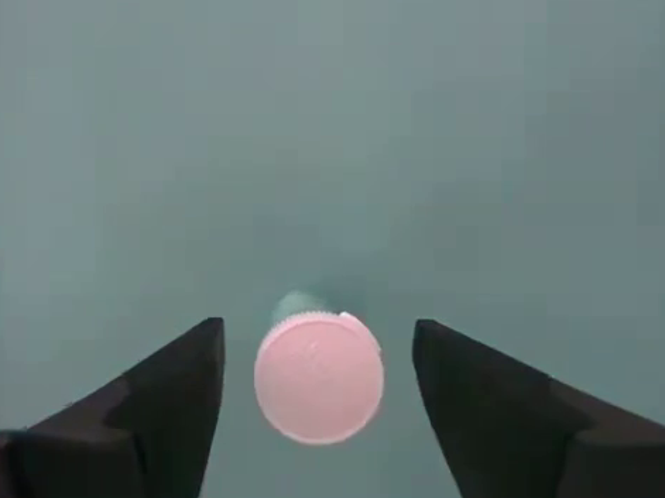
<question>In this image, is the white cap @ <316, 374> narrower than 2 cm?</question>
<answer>Nope</answer>
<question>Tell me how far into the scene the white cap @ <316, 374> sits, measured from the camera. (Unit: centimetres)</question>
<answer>10.6</answer>
